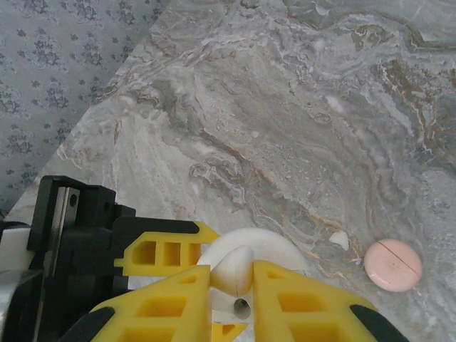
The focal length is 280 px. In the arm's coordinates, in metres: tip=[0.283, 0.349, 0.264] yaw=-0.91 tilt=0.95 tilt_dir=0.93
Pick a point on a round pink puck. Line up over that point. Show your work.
Round pink puck: pixel (393, 266)
Going straight down, the gripper lands at: (232, 276)
Gap right in the picture ≈ 0.082 m
Gap up in the picture ≈ 0.025 m
Picture right, in the arm's axes = (cos(yaw), sin(yaw)) = (cos(-0.91), sin(-0.91)) = (0.614, -0.790)
Picture up, in the arm's axes = (-sin(yaw), cos(yaw)) = (0.790, 0.614)
Move = gap right × picture right + gap up × picture up = 0.082 × (0.614, -0.790) + 0.025 × (0.790, 0.614) = (0.070, -0.049) m
New position = tip + move = (0.283, 0.349) + (0.070, -0.049) = (0.353, 0.300) m
Length of the move = √(0.070² + (-0.049)²) = 0.085 m
Lined up to begin with (within 0.02 m)? 0.085 ≥ 0.02, so no
